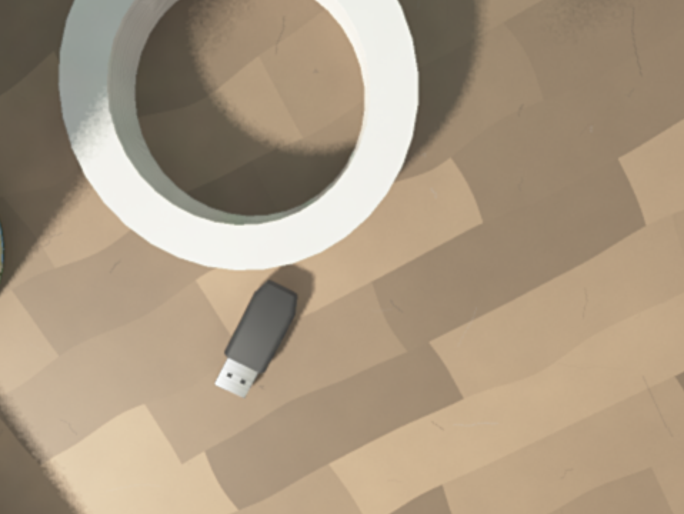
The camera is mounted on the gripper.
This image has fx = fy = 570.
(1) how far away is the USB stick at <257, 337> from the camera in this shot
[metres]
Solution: Maybe 0.195 m.
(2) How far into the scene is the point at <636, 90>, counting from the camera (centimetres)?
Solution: Maybe 19.1 cm.
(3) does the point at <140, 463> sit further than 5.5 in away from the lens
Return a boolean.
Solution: true
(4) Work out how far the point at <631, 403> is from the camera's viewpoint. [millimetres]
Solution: Its depth is about 212 mm.
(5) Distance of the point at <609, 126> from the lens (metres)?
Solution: 0.193 m or so.
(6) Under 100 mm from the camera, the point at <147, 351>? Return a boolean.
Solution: false
